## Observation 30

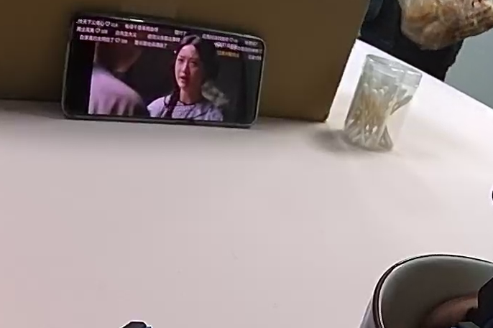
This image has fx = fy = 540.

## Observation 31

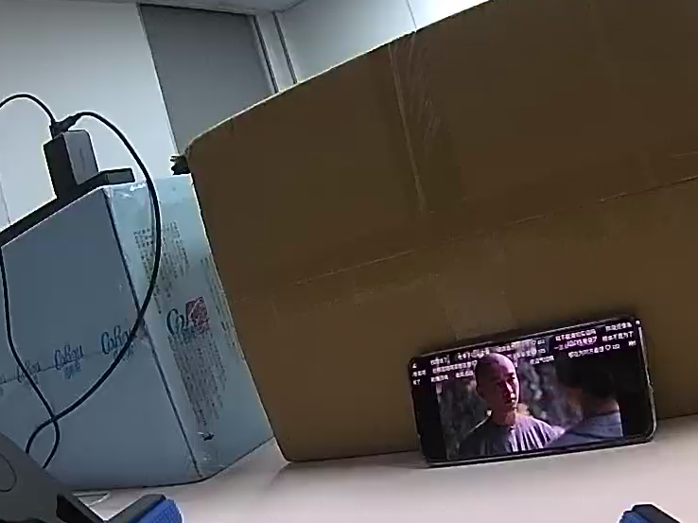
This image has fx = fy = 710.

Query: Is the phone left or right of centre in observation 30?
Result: left
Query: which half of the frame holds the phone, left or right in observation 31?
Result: right
